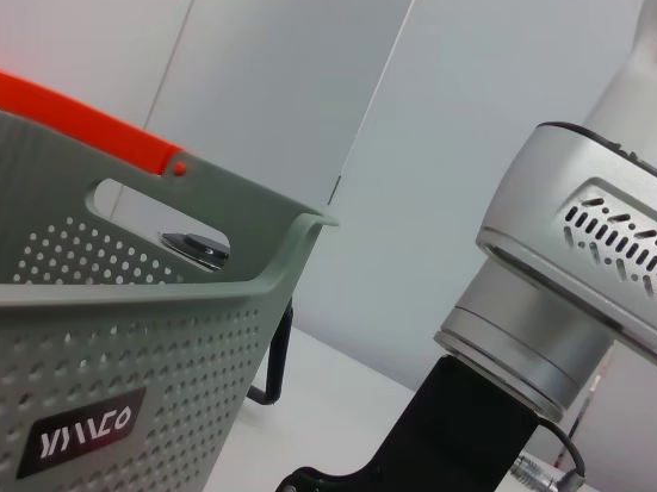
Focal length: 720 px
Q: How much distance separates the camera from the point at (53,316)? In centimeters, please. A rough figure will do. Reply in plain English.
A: The point at (53,316) has a depth from the camera of 21 cm.
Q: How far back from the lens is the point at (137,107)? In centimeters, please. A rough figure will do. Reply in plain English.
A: The point at (137,107) sits 58 cm from the camera.
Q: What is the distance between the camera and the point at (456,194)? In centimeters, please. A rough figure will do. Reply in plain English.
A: Seen from the camera, the point at (456,194) lies at a depth of 90 cm.
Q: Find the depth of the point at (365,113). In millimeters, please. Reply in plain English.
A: The point at (365,113) appears at a camera distance of 935 mm.
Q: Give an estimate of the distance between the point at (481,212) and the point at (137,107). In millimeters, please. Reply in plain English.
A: Between the point at (481,212) and the point at (137,107), the distance is 467 mm.
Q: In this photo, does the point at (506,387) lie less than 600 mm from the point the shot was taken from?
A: Yep
